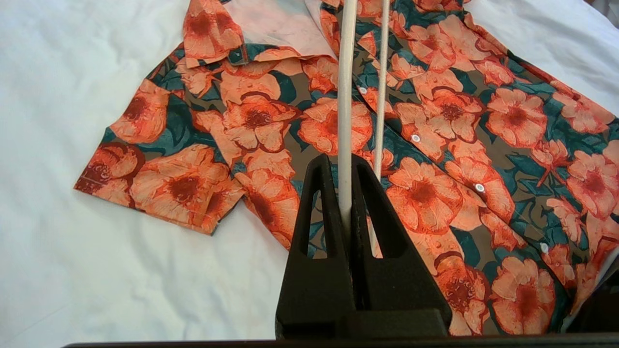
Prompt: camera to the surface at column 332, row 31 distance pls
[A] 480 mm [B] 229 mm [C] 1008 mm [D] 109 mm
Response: [A]

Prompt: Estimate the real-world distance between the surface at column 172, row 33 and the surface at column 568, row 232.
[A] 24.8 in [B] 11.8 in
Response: [A]

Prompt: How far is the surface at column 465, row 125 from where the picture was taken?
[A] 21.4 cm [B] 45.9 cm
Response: [B]

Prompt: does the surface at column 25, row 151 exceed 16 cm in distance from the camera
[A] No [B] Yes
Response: [B]

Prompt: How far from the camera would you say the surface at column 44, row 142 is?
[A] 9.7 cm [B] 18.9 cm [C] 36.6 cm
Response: [C]

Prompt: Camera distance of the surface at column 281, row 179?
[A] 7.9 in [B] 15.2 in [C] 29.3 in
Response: [B]

